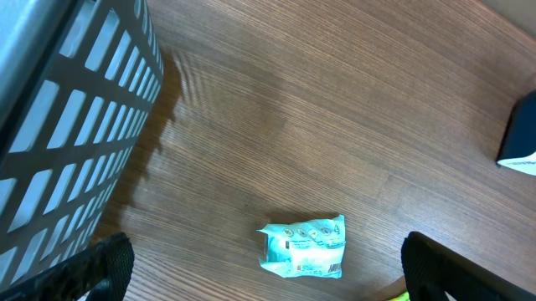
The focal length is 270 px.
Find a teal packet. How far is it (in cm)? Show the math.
Location: (304, 251)
Opposite edges: (265, 250), (344, 246)
Span in the image = √((344 − 265)² + (250 − 246)²) = 79 px
Real span ≈ 9.7 cm
Depth = focal length × real span / span in the image = 270 × 9.7 / 79 = 33.2 cm
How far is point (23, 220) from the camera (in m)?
0.125
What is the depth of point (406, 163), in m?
0.377
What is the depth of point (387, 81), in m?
0.366
